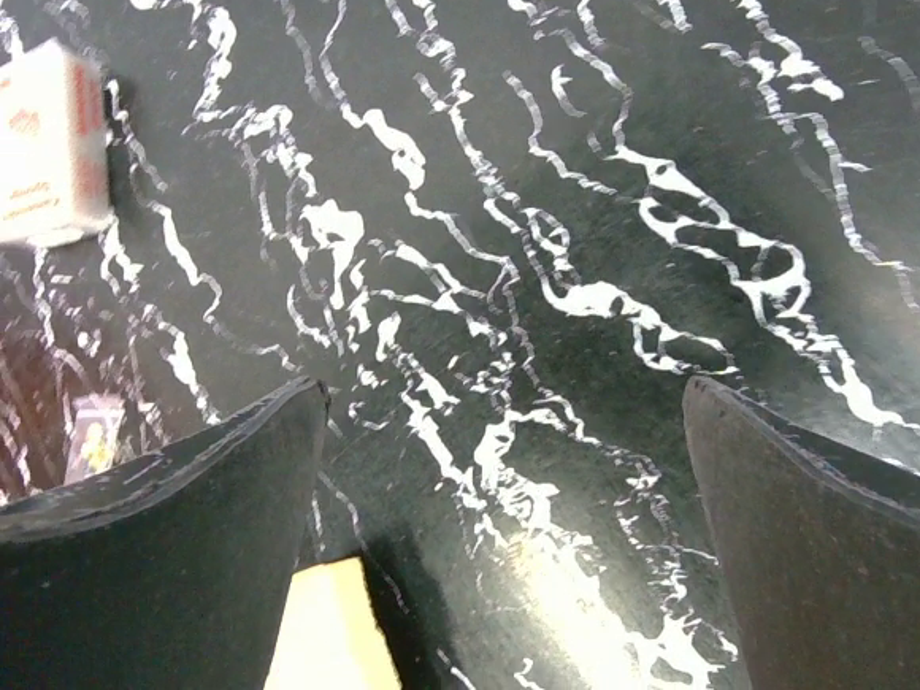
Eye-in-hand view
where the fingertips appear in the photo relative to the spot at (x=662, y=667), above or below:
above
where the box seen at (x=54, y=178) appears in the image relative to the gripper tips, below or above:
above
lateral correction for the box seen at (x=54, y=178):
left: 26.8 centimetres
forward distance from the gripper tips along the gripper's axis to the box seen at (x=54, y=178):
21.5 centimetres
